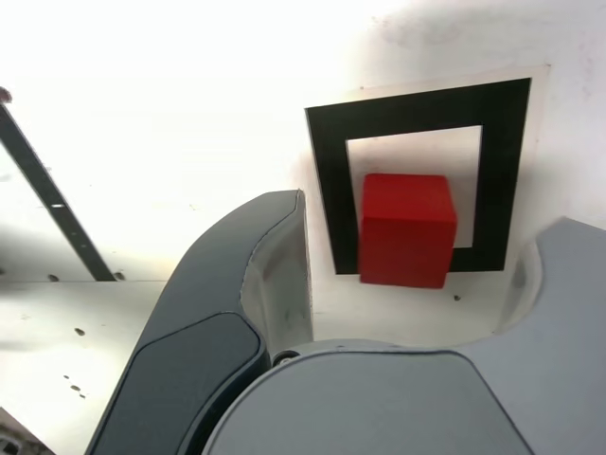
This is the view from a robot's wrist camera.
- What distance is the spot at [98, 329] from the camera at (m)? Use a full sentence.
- The spot at [98, 329] lies at roughly 0.326 metres from the camera.
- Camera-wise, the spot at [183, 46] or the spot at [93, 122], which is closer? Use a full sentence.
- Of the spot at [183, 46] and the spot at [93, 122], the lower depth value goes to the spot at [183, 46].
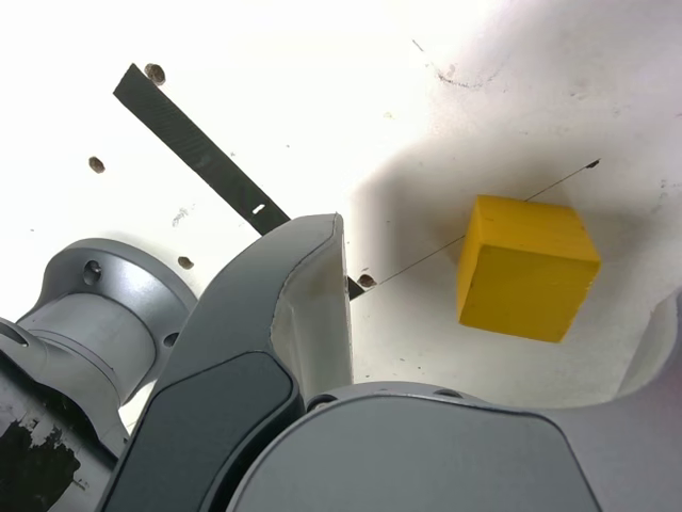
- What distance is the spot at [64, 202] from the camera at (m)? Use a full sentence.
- The spot at [64, 202] lies at roughly 0.230 metres from the camera.
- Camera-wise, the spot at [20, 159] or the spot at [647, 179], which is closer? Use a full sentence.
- Of the spot at [20, 159] and the spot at [647, 179], the lower depth value goes to the spot at [647, 179].
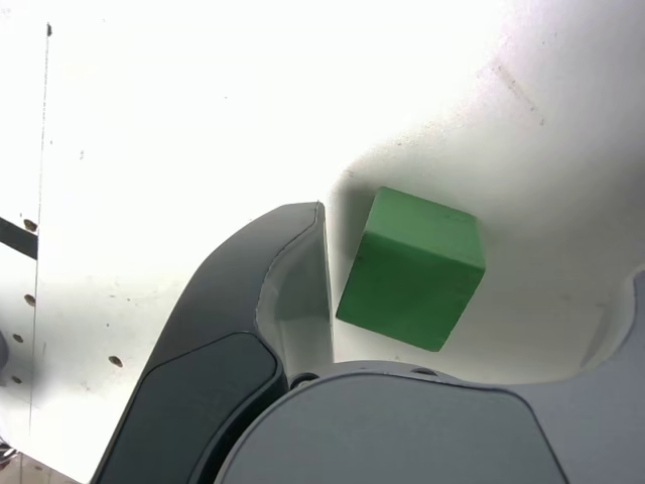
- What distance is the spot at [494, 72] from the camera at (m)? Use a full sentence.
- The spot at [494, 72] lies at roughly 0.129 metres from the camera.
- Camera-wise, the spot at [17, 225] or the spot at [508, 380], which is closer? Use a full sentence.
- Of the spot at [17, 225] and the spot at [508, 380], the lower depth value goes to the spot at [508, 380].
